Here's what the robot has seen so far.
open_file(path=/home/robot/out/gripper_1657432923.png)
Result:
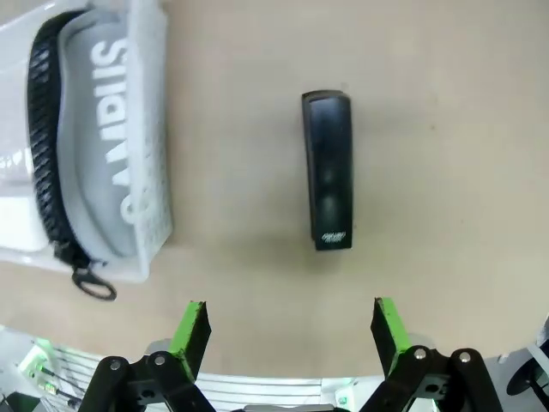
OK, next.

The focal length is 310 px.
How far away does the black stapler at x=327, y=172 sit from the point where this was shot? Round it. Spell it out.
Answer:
twenty centimetres
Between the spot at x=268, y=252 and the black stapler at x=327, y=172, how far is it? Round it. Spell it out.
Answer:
ten centimetres
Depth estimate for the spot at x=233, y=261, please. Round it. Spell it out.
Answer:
twenty-seven centimetres
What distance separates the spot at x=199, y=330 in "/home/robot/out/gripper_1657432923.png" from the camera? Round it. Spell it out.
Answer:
thirteen centimetres
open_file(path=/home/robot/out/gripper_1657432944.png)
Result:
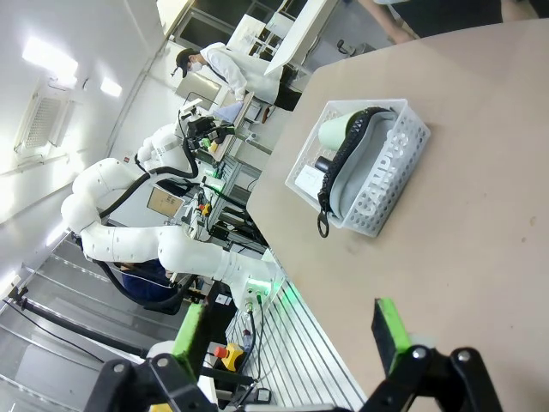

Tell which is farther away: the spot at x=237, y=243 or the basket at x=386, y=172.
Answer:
the spot at x=237, y=243
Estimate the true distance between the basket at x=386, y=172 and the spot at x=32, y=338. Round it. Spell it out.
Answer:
three hundred seventy-nine centimetres
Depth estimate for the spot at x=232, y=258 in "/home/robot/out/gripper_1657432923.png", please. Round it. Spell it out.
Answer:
twenty-seven centimetres
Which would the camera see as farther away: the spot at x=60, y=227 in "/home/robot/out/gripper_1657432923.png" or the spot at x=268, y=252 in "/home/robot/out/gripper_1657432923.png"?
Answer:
the spot at x=268, y=252 in "/home/robot/out/gripper_1657432923.png"
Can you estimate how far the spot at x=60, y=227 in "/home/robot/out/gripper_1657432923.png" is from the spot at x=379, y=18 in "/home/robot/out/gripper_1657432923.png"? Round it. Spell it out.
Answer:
twenty-eight centimetres
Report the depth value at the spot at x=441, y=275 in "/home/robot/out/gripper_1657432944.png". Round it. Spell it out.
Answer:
thirty-three centimetres
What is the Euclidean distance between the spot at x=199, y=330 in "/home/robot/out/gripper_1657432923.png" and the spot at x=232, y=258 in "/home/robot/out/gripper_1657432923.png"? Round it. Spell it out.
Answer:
fourteen centimetres
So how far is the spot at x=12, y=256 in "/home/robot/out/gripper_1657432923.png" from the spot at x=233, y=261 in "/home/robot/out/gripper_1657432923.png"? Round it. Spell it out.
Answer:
twenty-two centimetres
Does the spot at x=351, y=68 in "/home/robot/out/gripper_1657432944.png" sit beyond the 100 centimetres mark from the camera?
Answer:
no
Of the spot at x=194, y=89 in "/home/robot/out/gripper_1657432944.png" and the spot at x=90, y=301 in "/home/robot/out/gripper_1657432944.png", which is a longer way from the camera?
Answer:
the spot at x=194, y=89 in "/home/robot/out/gripper_1657432944.png"
